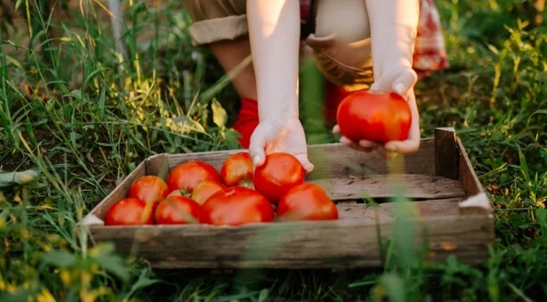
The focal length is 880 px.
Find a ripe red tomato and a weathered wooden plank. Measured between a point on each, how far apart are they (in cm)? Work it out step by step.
Ripe red tomato: at (374, 117), depth ~ 111.9 cm
Weathered wooden plank: at (293, 244), depth ~ 104.8 cm
Gap in the image plane ~ 18.7 cm
Depth gap = 111.9 - 104.8 = 7.1 cm
Total distance = sqrt(gap in the image plane**2 + depth gap**2) = sqrt(18.7**2 + 7.1**2) = 20.0 cm
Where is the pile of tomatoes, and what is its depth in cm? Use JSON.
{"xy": [225, 194], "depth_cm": 111.4}
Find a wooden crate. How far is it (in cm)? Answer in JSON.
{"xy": [331, 239], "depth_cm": 104.2}
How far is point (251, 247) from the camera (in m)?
1.053
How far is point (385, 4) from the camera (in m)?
1.247
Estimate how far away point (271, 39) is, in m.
1.265
